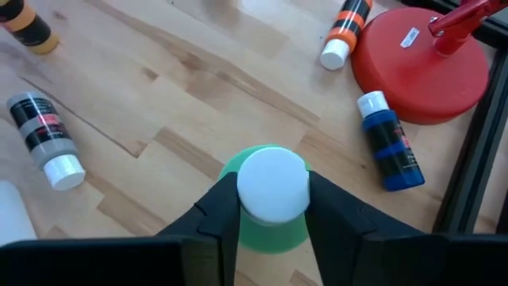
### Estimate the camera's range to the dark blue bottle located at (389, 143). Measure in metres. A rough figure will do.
0.24 metres

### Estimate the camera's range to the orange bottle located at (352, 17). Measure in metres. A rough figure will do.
0.29 metres

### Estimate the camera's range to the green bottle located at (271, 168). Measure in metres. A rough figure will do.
0.09 metres

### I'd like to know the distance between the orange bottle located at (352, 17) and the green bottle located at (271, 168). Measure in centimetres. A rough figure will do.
27 centimetres

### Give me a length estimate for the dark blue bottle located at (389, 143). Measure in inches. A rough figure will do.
4 inches

